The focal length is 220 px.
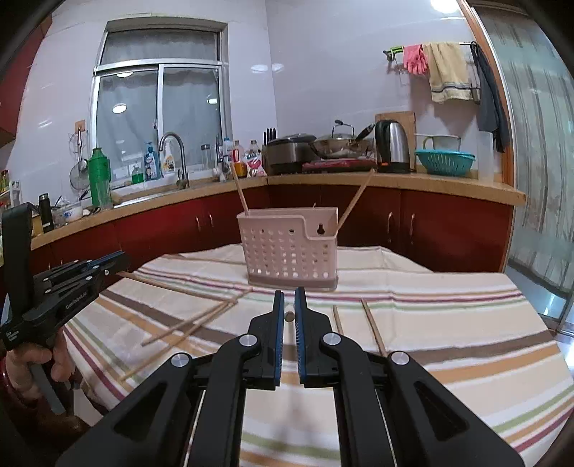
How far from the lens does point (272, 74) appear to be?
1.598 metres

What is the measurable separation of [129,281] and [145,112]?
1450 mm

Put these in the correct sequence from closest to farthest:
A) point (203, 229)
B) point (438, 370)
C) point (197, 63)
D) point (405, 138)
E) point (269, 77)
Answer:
point (438, 370), point (405, 138), point (203, 229), point (197, 63), point (269, 77)

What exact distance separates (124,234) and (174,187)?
671 mm

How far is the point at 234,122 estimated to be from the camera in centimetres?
151.1

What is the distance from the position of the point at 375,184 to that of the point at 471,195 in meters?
0.332

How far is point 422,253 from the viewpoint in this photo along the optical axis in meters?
0.629

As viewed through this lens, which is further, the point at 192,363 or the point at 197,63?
the point at 197,63

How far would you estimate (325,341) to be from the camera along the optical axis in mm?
75

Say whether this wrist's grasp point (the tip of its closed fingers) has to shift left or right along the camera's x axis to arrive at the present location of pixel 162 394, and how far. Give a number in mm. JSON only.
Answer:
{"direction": "left", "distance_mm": 41}

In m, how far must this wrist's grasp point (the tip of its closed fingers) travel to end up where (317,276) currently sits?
0.278

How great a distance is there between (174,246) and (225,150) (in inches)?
33.64

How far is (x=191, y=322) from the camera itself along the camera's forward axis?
1.110 ft

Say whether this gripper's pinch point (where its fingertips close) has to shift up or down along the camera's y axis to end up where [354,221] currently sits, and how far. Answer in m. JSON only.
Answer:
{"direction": "up", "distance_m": 0.115}

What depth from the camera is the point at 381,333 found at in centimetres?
27.5

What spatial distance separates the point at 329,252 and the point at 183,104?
176.5cm

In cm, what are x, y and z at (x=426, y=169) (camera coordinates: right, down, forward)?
(62.8, -33.0, 82.0)

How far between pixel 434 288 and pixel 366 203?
449 mm

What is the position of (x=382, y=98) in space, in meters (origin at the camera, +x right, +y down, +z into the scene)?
(0.563, -0.854, 1.021)

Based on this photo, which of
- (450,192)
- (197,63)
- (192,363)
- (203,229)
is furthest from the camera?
(197,63)

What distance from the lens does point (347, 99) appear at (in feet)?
3.943

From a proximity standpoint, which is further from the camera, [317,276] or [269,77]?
[269,77]

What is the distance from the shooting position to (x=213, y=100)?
1518mm

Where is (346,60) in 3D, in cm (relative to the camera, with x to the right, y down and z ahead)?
(38.8, -122.6, 107.5)

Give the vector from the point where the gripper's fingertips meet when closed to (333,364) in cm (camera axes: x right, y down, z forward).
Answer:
(1.5, 0.7, -6.1)

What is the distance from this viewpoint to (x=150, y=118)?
1.226 meters

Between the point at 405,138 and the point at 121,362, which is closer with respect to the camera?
the point at 121,362
